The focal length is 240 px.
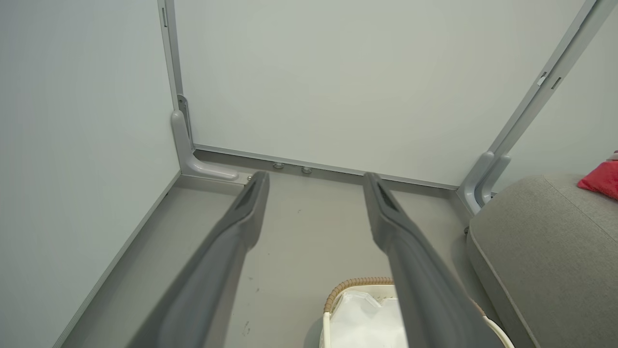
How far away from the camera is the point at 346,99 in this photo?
2.075 ft

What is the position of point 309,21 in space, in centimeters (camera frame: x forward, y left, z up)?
(51.7, 0.0, 36.1)

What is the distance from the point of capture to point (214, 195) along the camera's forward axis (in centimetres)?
67.3

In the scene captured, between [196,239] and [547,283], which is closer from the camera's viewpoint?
[547,283]

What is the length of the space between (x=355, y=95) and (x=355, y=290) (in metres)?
0.472

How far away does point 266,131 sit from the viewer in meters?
0.688

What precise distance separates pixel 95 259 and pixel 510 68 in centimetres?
98.7

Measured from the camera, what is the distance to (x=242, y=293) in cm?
49.1

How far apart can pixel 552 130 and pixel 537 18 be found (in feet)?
1.084

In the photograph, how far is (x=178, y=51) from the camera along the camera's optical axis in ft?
1.803

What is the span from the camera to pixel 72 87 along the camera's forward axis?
0.928 ft

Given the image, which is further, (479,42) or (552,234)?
(479,42)

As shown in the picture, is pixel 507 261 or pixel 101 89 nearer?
pixel 101 89

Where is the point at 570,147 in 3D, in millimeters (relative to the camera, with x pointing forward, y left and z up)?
(694, -814, 115)

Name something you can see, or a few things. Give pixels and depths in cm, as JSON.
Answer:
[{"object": "basket", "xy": [357, 282], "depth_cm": 42.5}, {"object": "seat", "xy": [545, 241], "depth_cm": 43.4}]

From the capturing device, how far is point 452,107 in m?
0.641

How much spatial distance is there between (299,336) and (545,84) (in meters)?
0.864

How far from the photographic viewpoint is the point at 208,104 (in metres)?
0.633
